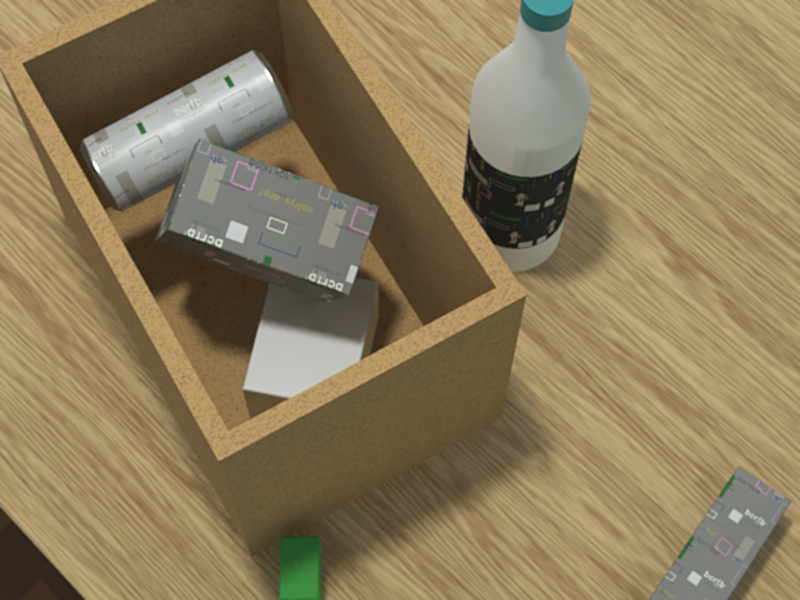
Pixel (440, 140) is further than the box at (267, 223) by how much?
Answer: 20.9 cm
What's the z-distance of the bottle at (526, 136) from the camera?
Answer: 95.8 cm
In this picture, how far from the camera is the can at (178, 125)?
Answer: 98.6 cm
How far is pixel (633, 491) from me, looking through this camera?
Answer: 107.0 cm
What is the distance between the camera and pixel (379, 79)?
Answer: 94.5 cm
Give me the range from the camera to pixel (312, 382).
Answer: 103.2 cm
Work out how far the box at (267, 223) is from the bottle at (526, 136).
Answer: 17.1 cm
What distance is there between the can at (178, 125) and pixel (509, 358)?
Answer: 25.9 cm
